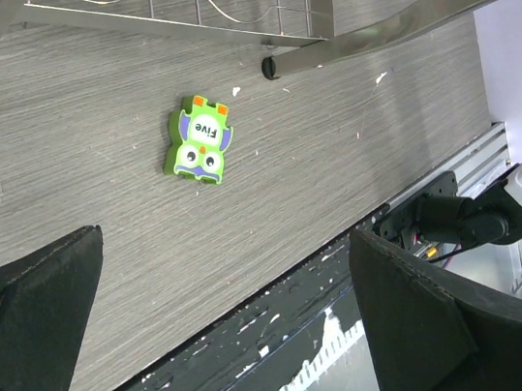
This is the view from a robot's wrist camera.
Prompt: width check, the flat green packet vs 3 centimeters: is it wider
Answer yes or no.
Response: Yes

